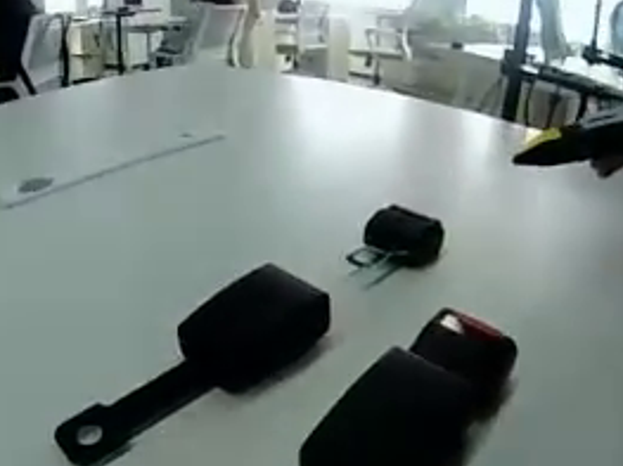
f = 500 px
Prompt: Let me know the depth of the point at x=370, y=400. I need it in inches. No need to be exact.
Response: 8 inches

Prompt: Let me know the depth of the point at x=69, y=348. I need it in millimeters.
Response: 240 millimeters

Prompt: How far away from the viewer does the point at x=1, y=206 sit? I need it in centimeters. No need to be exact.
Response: 38 centimeters

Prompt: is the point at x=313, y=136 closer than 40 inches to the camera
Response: yes

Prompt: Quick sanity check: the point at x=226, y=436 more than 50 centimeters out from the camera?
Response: no

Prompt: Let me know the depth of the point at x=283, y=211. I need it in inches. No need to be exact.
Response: 16 inches

